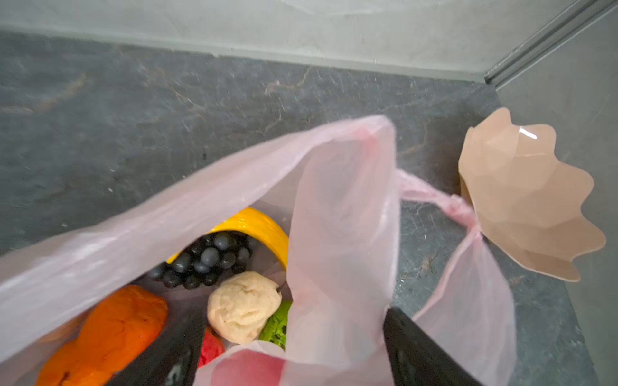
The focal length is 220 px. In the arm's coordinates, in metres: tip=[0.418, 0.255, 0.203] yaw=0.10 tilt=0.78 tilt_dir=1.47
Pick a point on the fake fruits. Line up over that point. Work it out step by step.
Fake fruits: at (206, 258)
Where the gripper would land: (267, 286)
Offset right in the image ≈ -0.062 m
Offset up in the image ≈ 0.026 m
Image right, in the arm's axes = (cos(yaw), sin(yaw)) = (cos(0.10), sin(0.10)) = (0.995, 0.100)
Image up, in the arm's axes = (-sin(yaw), cos(yaw)) = (-0.100, 0.995)
Move = offset right × image right + offset up × image up = -0.062 × (0.995, 0.100) + 0.026 × (-0.100, 0.995) = (-0.064, 0.020) m
Goal = tip + move = (0.418, 0.255) + (-0.064, 0.020) = (0.354, 0.275) m
Distance to move = √((-0.064)² + 0.020²) = 0.067 m
Lined up already (within 0.02 m)? 0.067 ≥ 0.02, so no
